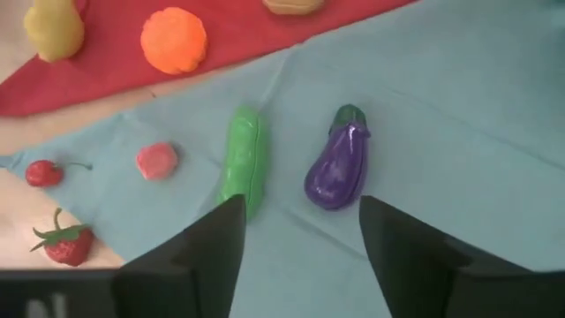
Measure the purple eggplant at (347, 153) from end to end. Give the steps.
Physical span: about 6.8 cm
Edge pixels: (322, 206), (365, 117)
Span in the image = sqrt((365 - 322)^2 + (206 - 117)^2) = 99 px
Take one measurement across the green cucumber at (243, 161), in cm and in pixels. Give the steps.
Physical span: about 3.3 cm
Edge pixels: (225, 159), (268, 165)
Span in the image = sqrt((268 - 225)^2 + (165 - 159)^2) = 43 px
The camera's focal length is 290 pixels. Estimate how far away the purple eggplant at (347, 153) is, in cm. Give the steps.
Distance = focal length * physical span / span in the image = 290 * 6.8 / 99 = 19.9 cm
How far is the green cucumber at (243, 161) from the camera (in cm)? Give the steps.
Distance = focal length * physical span / span in the image = 290 * 3.3 / 43 = 22.3 cm
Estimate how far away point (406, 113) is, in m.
0.200
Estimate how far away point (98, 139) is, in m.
0.260
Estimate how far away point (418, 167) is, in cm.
19.5
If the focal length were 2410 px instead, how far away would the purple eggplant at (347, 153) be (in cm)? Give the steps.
Distance = focal length * physical span / span in the image = 2410 * 6.8 / 99 = 165.5 cm
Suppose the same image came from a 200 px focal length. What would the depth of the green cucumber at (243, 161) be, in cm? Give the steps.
Distance = focal length * physical span / span in the image = 200 * 3.3 / 43 = 15.3 cm
